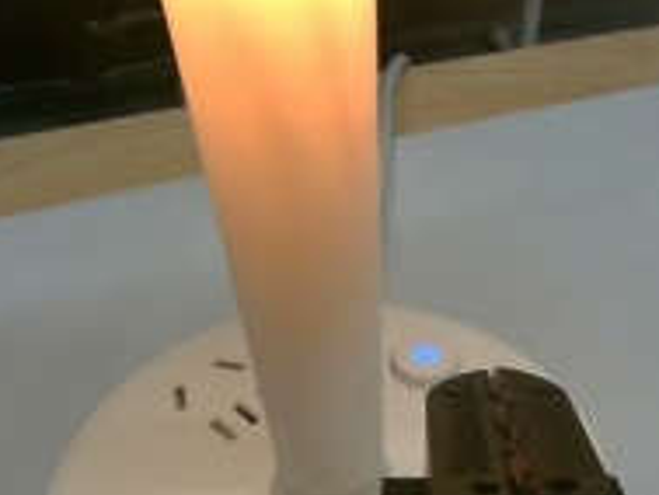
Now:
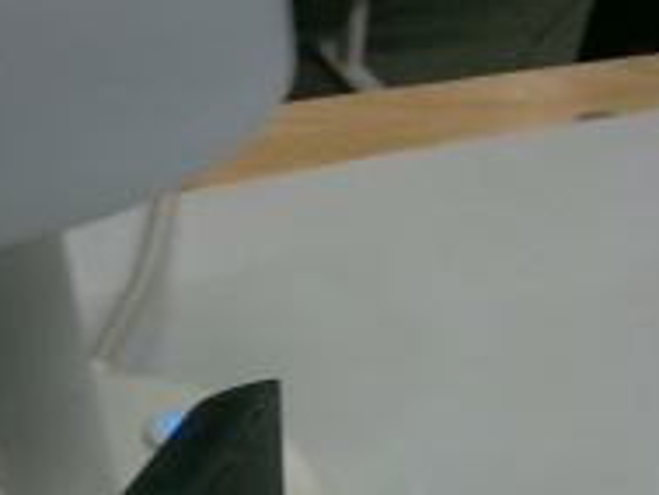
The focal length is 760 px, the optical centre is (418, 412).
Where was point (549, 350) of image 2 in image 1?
out of view
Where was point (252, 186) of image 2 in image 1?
[469, 130]
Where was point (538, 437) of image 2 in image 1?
out of view
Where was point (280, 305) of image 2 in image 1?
[508, 246]
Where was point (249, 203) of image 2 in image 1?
[467, 146]
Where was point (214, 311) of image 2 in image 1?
[439, 253]
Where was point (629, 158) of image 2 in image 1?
out of view
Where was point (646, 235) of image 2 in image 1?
out of view
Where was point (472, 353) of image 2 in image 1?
out of view
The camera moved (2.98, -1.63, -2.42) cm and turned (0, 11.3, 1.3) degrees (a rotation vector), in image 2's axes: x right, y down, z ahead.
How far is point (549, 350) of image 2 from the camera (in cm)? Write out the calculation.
In image 1: out of view, so can't triangulate
Estimated depth ≈ 28.8 cm
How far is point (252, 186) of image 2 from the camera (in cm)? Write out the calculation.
In image 1: (469, 130)
Lens distortion: small
With the camera's turn undone = (469, 130) rotated by (0, -11.3, -1.3) degrees = (312, 129)
Disparity in x = 312 - 252 = 60 px
Pixels from centre = 312 - 418 = -106 px
Depth = (focal length · move right - pixels from centre · move ahead) / disparity = (760 · 2.98 - (-106) · (-2.42)) / 60 = (2264.8 - 256.52) / 60 = 2008.28 / 60 = 33.5 cm
